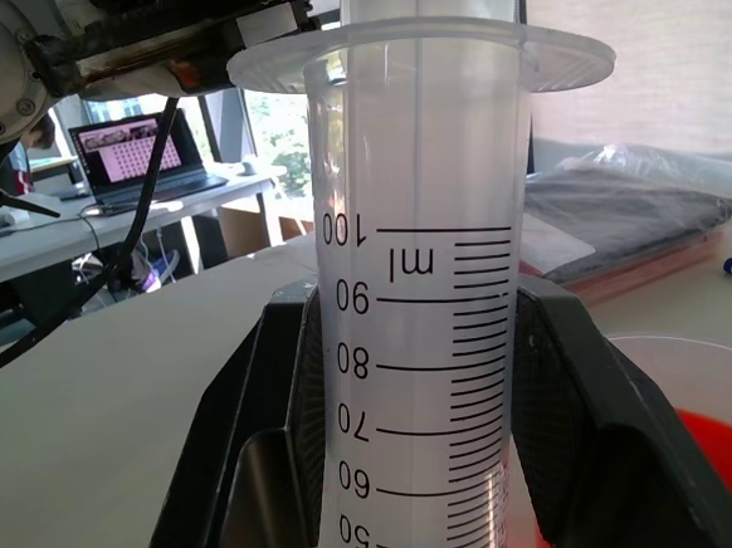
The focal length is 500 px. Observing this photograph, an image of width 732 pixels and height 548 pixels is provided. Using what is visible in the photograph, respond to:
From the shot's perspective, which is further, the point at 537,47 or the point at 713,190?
the point at 713,190

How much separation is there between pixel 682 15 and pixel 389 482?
87.2 cm

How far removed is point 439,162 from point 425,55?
0.014 metres

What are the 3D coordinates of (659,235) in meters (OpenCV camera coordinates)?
(0.249, -0.033, 0.423)

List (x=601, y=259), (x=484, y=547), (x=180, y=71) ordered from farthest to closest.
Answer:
(x=601, y=259) > (x=180, y=71) > (x=484, y=547)

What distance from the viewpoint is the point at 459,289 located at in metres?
0.072

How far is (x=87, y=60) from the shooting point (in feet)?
0.343

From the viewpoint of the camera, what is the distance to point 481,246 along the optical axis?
0.072 m

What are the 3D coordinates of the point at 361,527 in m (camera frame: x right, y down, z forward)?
(-0.001, 0.043, 0.083)

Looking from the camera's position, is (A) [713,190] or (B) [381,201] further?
(A) [713,190]

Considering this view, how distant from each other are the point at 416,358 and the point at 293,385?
0.063 ft

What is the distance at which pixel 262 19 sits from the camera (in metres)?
0.113

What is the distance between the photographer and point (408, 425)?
77 millimetres

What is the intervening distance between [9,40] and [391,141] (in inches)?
6.34

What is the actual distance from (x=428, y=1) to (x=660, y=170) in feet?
1.709

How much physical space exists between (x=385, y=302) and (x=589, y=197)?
46.9cm

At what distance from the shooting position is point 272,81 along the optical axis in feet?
0.290

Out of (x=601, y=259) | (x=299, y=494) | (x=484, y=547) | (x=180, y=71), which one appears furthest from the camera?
(x=601, y=259)

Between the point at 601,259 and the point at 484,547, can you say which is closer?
the point at 484,547

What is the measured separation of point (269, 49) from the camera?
2.85 inches

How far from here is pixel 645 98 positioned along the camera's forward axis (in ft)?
2.642

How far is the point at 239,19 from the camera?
0.362 ft

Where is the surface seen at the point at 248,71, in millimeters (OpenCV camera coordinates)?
(-19, -34, 81)
